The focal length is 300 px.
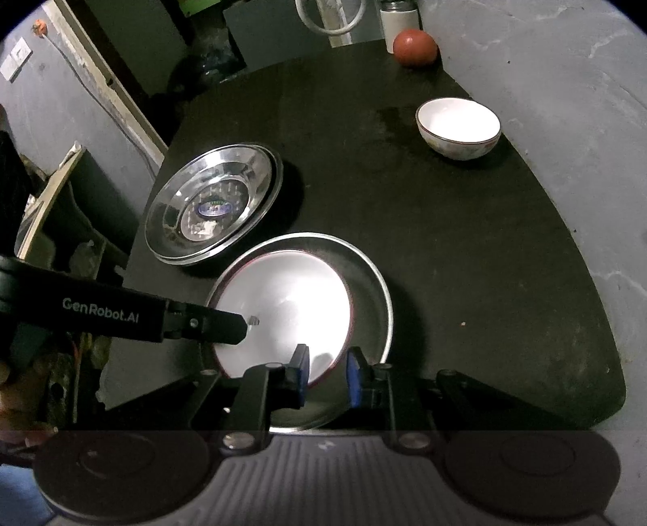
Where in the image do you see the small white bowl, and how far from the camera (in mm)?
(459, 121), 263 mm

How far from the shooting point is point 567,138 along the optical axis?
0.552 ft

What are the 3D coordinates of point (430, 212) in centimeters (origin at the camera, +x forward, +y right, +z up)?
(24.8, 9.0, 5.9)

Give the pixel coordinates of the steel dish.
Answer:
(372, 300)

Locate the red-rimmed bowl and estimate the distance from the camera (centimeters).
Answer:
[283, 312], 18.1 centimeters

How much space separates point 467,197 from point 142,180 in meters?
1.185

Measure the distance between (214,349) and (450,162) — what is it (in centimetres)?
27.0

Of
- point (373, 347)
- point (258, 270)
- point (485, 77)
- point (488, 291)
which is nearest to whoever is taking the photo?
point (373, 347)

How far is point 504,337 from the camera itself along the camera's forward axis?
184 mm

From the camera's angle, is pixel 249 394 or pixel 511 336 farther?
pixel 511 336

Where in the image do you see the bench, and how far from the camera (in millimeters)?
(445, 243), 230 millimeters

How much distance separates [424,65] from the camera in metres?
0.371

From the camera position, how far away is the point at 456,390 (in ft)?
0.246

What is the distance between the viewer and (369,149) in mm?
304

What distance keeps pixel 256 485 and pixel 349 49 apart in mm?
654

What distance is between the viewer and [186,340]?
9.85 inches

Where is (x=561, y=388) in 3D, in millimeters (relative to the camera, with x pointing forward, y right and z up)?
(153, 164, -76)

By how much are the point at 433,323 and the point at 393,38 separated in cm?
49.3

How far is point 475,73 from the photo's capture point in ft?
0.924

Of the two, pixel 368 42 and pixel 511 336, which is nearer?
pixel 511 336

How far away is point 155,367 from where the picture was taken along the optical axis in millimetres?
245
